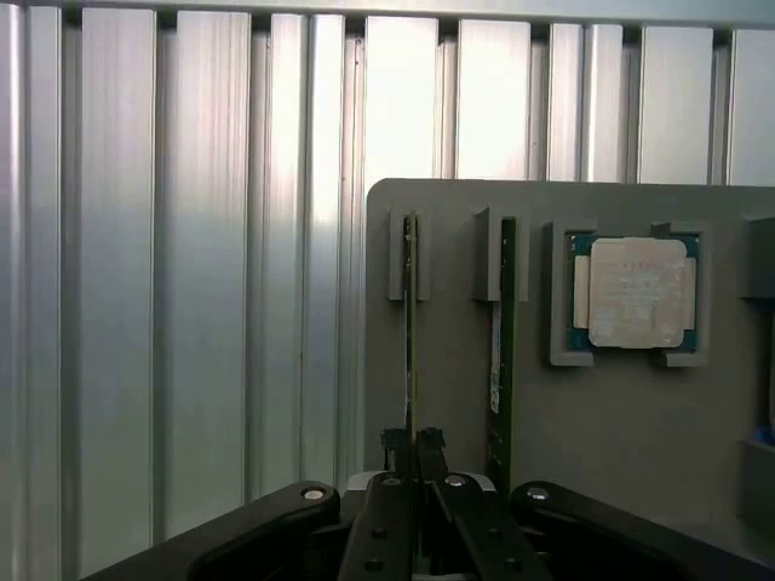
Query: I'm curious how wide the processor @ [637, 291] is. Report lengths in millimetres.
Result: 49mm or so.
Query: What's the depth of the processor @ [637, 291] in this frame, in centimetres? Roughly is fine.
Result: It's roughly 18cm from the lens.
